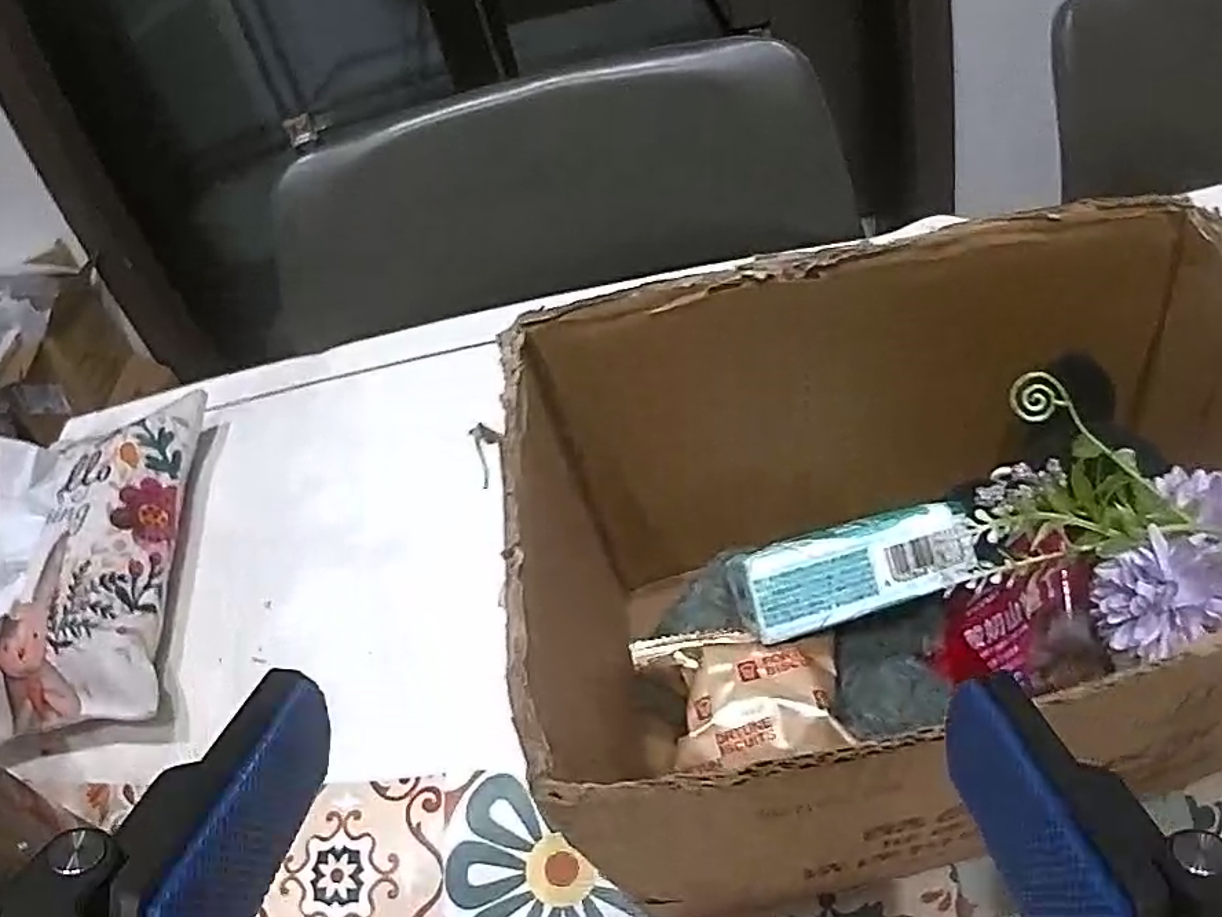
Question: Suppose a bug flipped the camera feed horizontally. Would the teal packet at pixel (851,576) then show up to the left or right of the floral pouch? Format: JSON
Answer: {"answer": "left"}

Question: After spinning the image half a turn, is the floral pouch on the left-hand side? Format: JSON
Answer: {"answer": "no"}

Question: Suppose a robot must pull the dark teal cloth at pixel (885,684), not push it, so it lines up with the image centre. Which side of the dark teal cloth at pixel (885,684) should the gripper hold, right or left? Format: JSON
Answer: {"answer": "left"}

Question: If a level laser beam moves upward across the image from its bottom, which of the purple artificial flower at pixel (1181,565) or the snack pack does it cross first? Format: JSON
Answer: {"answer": "the snack pack"}

